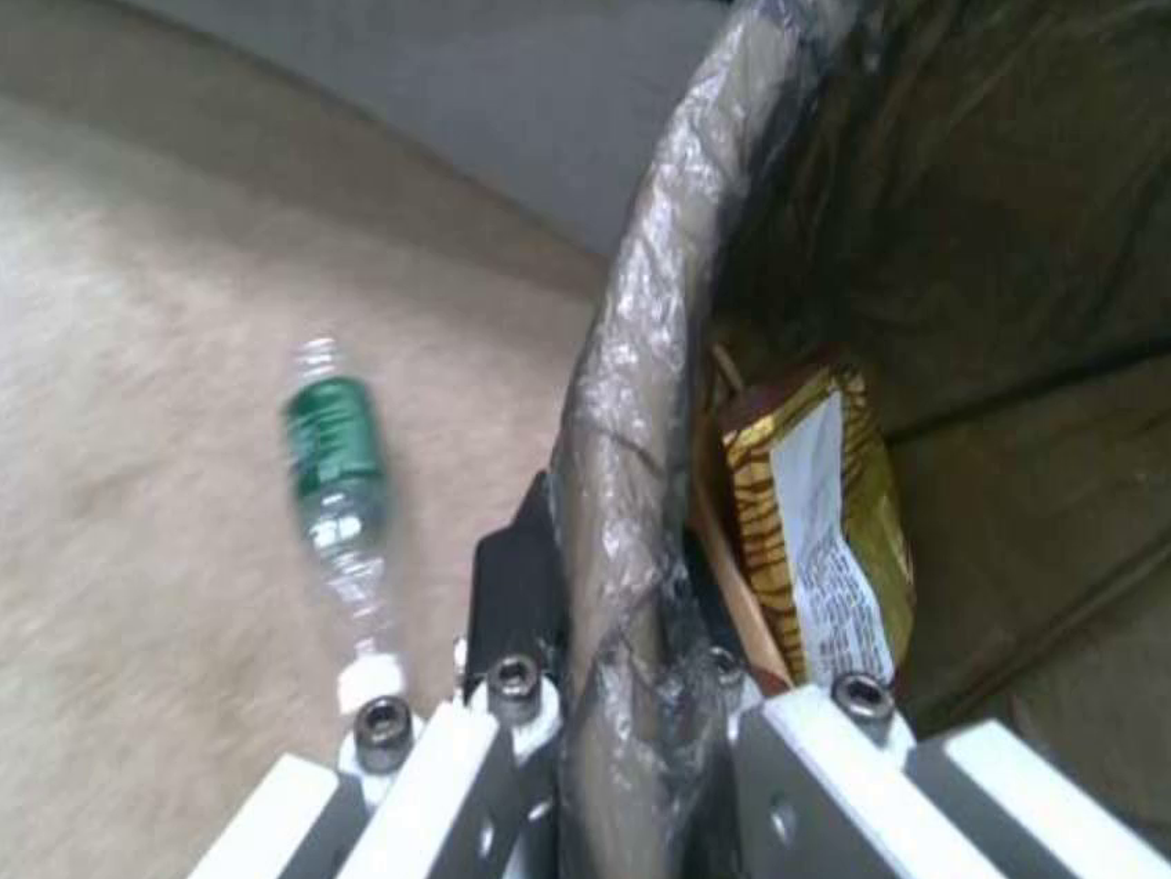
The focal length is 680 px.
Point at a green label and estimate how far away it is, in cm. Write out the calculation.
Pixel: (327, 418)
Endpoints: (289, 445), (375, 423)
Size in pixels = sqrt((375 - 289)^2 + (445 - 423)^2) = 89 px
Actual size ≈ 5.4 cm
Depth = focal length * actual size / size in pixels = 680 * 5.4 / 89 = 41.3 cm
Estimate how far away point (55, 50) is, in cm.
55.2
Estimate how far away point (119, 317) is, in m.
0.473
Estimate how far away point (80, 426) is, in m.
0.440
